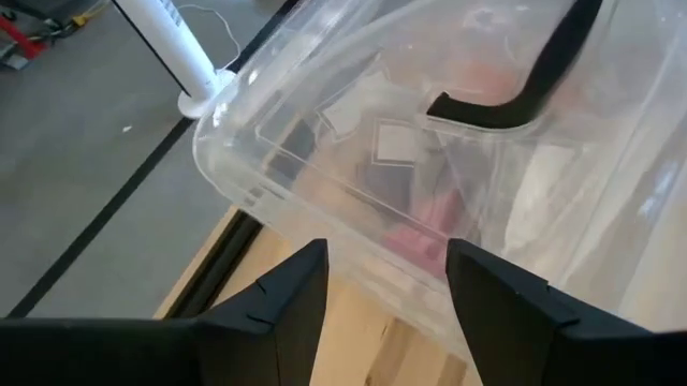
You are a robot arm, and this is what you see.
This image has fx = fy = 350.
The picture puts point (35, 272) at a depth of 130 centimetres.
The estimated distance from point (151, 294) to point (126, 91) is 117 centimetres.
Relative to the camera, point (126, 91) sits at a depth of 178 centimetres.
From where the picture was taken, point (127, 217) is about 135 centimetres away.
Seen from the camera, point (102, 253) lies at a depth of 129 centimetres.
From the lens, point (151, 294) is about 117 centimetres away.
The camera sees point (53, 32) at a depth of 223 centimetres.
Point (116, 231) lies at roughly 133 centimetres from the camera.
